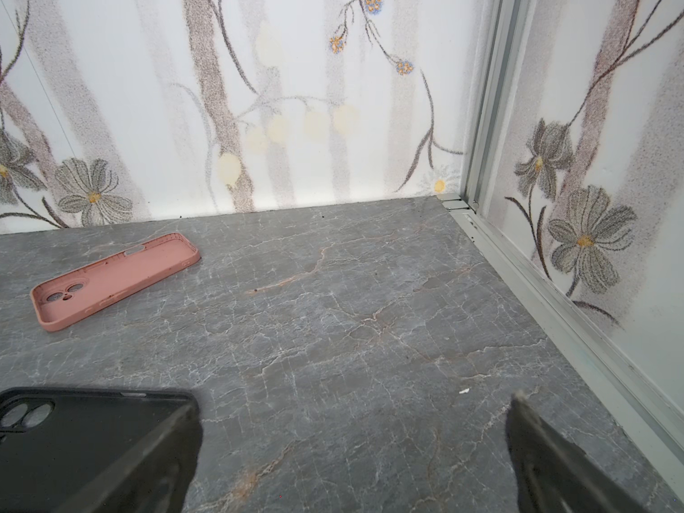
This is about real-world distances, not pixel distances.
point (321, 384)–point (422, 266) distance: 17 centimetres
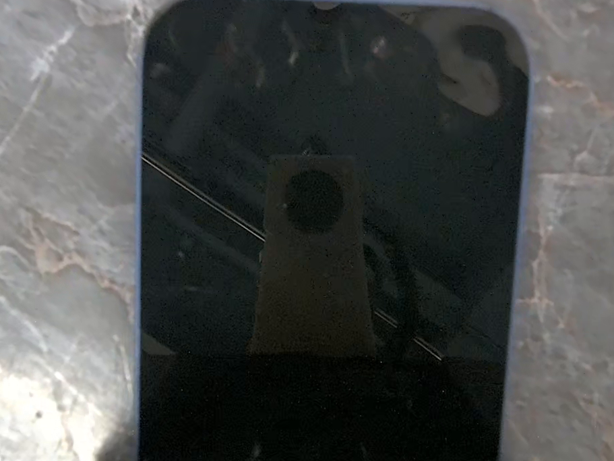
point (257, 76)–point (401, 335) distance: 6 centimetres
